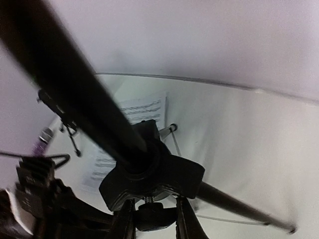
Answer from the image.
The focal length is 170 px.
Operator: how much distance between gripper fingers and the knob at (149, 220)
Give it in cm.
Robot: Around 2 cm.
